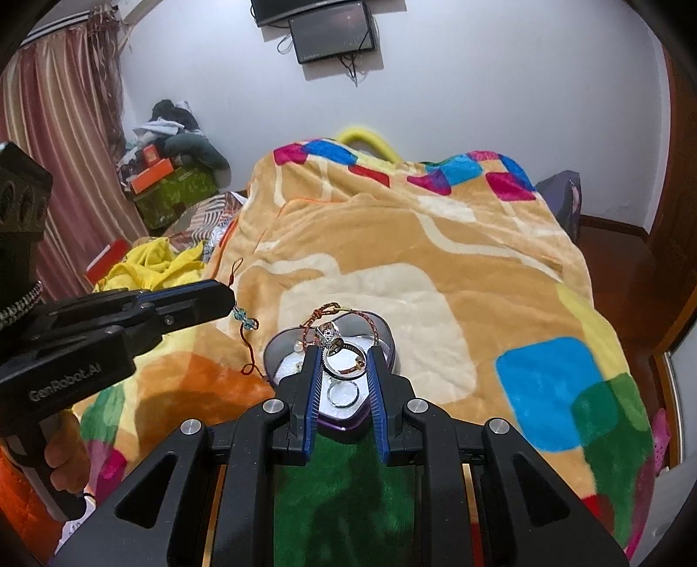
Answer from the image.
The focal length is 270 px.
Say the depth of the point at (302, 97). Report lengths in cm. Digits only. 117.6
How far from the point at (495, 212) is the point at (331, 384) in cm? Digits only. 52.0
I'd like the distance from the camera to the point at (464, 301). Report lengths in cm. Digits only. 23.7
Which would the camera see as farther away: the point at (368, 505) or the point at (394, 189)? point at (394, 189)
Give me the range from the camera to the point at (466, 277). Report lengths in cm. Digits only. 26.0
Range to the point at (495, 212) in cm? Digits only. 49.5
